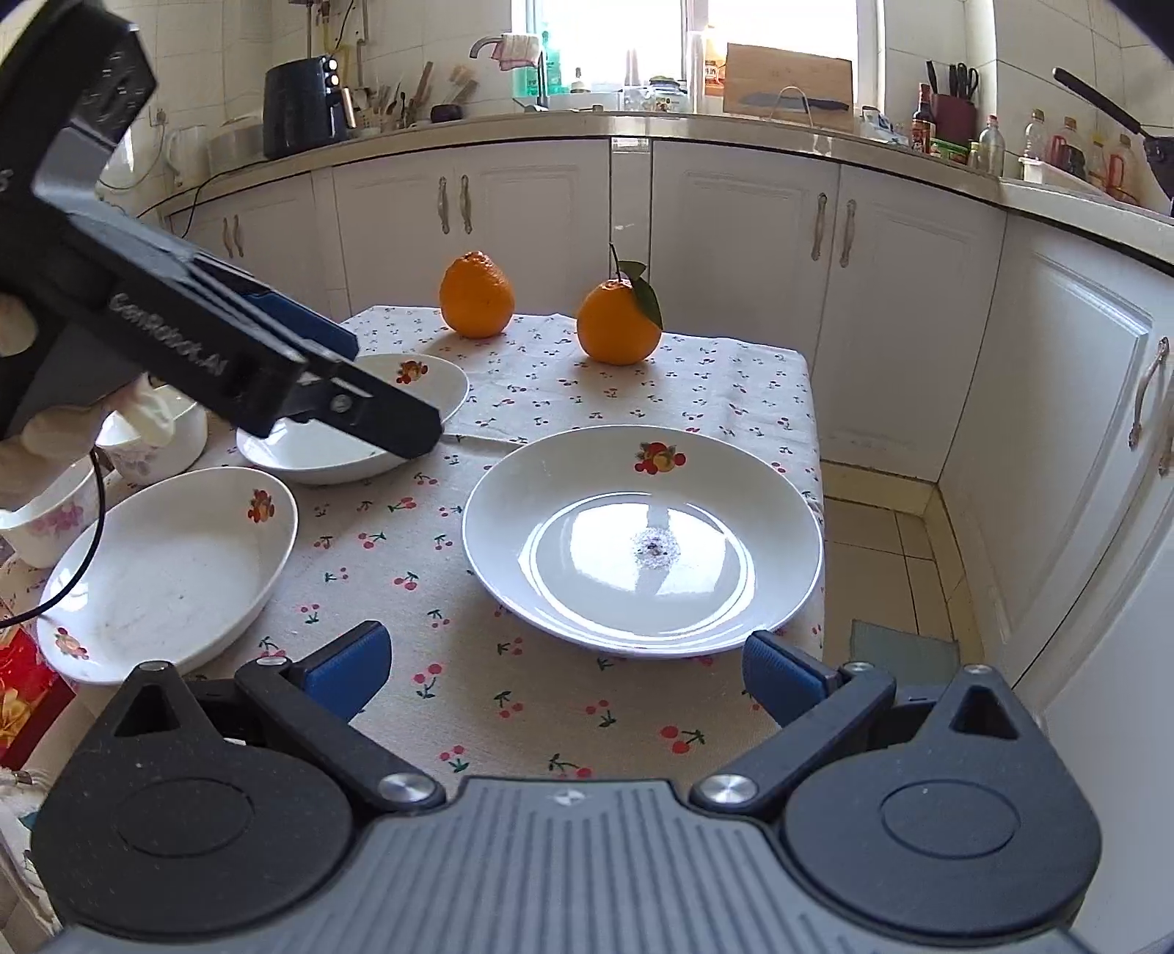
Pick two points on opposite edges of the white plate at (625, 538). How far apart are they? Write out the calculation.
True span: about 17.2 cm
Edges: (464, 541), (822, 541)
Span in the image = 822 - 464 = 358 px
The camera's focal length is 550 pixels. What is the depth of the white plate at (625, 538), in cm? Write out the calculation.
Depth = focal length * true span / span in the image = 550 * 17.2 / 358 = 26.4 cm
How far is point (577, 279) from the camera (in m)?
1.139
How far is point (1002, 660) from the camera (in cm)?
64.2
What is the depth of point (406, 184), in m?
1.111
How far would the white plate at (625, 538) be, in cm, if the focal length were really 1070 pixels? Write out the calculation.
Depth = focal length * true span / span in the image = 1070 * 17.2 / 358 = 51.4 cm
